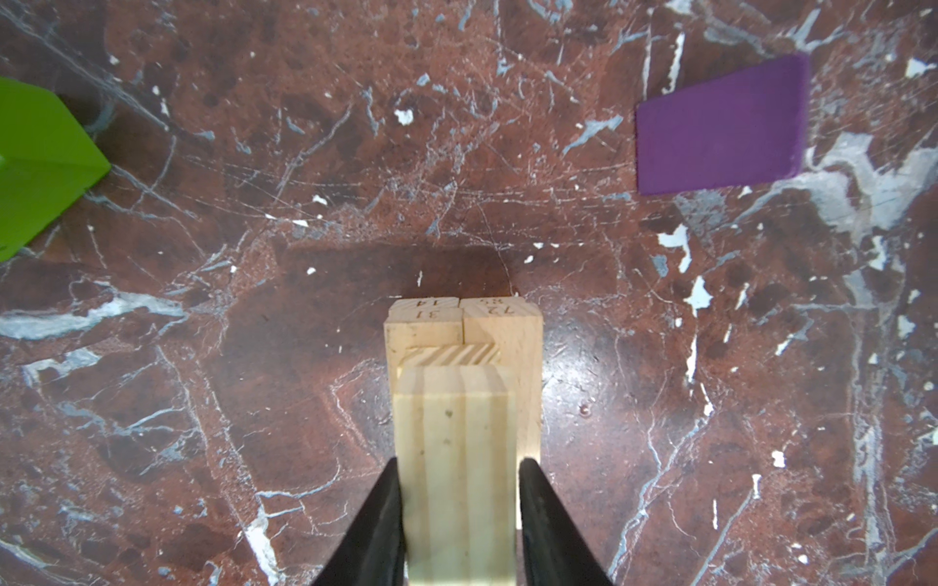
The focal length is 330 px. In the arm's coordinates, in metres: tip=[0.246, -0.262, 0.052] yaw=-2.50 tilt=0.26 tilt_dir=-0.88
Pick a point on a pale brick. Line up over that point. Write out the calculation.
Pale brick: pixel (457, 421)
Spot straight below the gripper: (464, 482)
Offset right in the image: about -0.001 m
Offset up in the image: about 0.026 m
Image right, in the arm's axes = (cos(yaw), sin(yaw)) = (cos(-2.50), sin(-2.50)) = (-0.801, -0.598)
Image up, in the arm's axes = (-sin(yaw), cos(yaw)) = (0.598, -0.801)
Move = offset right * image right + offset up * image up = -0.001 * (-0.801, -0.598) + 0.026 * (0.598, -0.801) = (0.016, -0.020) m
Goal = tip + move = (0.246, -0.262) + (0.016, -0.020) = (0.262, -0.282) m
Length of the move = sqrt(0.016^2 + (-0.020)^2) = 0.026 m
Already lined up (within 0.02 m)? 0.026 >= 0.02, so no
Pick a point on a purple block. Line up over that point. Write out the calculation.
Purple block: pixel (721, 127)
Spot straight below the gripper: (464, 482)
Offset right in the image: about 0.077 m
Offset up in the image: about 0.093 m
Image right, in the arm's axes = (cos(yaw), sin(yaw)) = (cos(-2.50), sin(-2.50)) = (-0.801, -0.598)
Image up, in the arm's axes = (-sin(yaw), cos(yaw)) = (0.598, -0.801)
Move = offset right * image right + offset up * image up = 0.077 * (-0.801, -0.598) + 0.093 * (0.598, -0.801) = (-0.006, -0.121) m
Goal = tip + move = (0.246, -0.262) + (-0.006, -0.121) = (0.240, -0.383) m
Length of the move = sqrt((-0.006)^2 + (-0.121)^2) = 0.121 m
Already lined up (within 0.02 m)? 0.121 >= 0.02, so no
